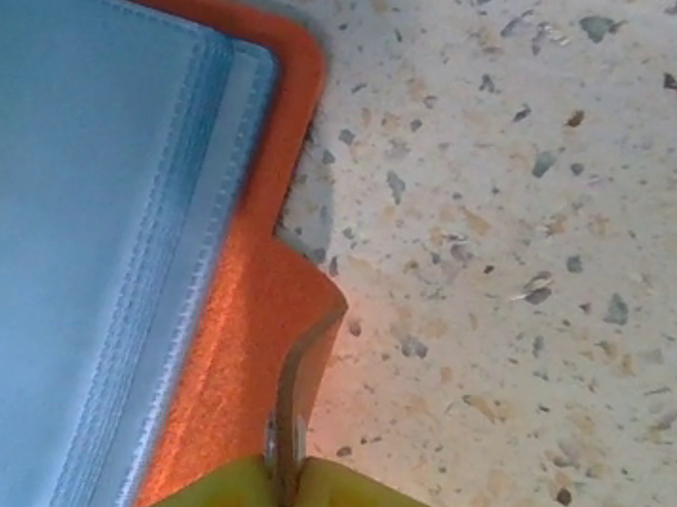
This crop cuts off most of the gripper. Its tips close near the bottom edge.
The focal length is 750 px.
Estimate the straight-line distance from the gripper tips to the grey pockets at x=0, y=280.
6 cm, roughly.

